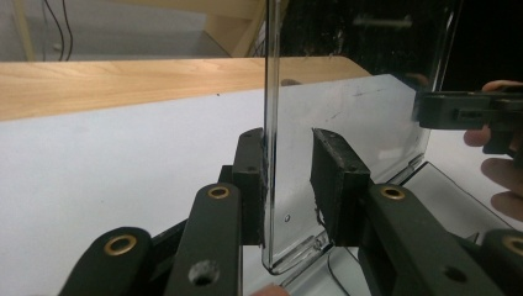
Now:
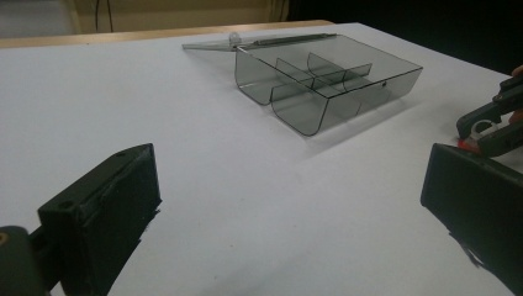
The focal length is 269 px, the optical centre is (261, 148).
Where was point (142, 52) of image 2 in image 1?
[40, 170]
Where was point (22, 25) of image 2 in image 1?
out of view
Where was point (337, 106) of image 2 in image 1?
out of view
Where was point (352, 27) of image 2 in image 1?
[387, 85]
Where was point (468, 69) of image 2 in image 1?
out of view
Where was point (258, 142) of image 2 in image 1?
out of view
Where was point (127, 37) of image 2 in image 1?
[38, 80]
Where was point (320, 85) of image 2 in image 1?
out of view
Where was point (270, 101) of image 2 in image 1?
out of view
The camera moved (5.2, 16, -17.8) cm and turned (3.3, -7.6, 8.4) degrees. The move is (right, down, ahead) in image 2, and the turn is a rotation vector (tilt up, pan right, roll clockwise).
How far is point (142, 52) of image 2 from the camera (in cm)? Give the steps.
Match in image 1: (40, 170)
Lens distortion: small
Corrected for the turn = (40, 170) rotated by (-3.3, 7.6, -8.4) degrees = (98, 210)
Disparity in y = 210 − 52 = 158 px
Pixels from centre = 210 − 148 = 62 px
Depth = (focal length × move down − pixels from centre × move ahead) ÷ disparity = (269 × 16 − 62 × (-17.8)) ÷ 158 = (4304 − (-1103.6)) ÷ 158 = 5407.6 ÷ 158 = 34.2 cm
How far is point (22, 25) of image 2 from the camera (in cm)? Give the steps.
Match in image 1: out of view, so can't triangulate
Estimated depth ≈ 203.0 cm
